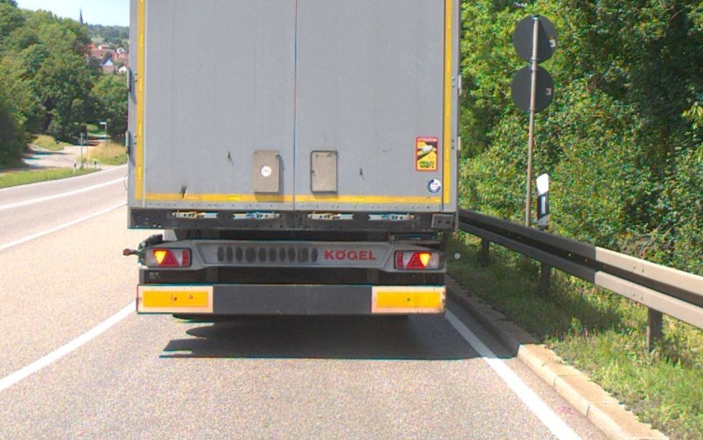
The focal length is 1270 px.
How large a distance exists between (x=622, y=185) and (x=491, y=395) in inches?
386

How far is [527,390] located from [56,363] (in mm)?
3391

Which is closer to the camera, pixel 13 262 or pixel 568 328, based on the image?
pixel 568 328

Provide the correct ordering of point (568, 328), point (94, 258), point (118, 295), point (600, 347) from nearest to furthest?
point (600, 347)
point (568, 328)
point (118, 295)
point (94, 258)

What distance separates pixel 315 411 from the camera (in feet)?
25.6

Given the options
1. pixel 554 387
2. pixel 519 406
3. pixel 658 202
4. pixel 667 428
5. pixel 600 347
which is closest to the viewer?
pixel 667 428

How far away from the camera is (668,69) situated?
17350 mm

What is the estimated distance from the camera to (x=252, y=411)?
25.9 feet

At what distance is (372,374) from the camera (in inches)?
364

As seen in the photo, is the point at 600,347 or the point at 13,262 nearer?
the point at 600,347

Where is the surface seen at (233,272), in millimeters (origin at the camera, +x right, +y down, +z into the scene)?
(-976, 414, 10502)

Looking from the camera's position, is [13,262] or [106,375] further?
[13,262]

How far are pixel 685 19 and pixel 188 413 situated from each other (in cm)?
1133

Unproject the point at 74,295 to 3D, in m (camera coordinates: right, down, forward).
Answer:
(-3.06, 0.79, 14.15)

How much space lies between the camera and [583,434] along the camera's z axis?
722 centimetres

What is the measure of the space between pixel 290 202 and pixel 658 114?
913 cm

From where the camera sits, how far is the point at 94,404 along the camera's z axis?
7.98 m

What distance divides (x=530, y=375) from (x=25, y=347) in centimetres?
410

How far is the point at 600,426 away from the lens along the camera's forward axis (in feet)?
24.6

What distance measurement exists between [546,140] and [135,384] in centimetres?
1590

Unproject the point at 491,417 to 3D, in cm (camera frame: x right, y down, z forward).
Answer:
(85, 113, 773)

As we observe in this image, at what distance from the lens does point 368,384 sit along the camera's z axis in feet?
29.2

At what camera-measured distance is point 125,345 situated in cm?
1045
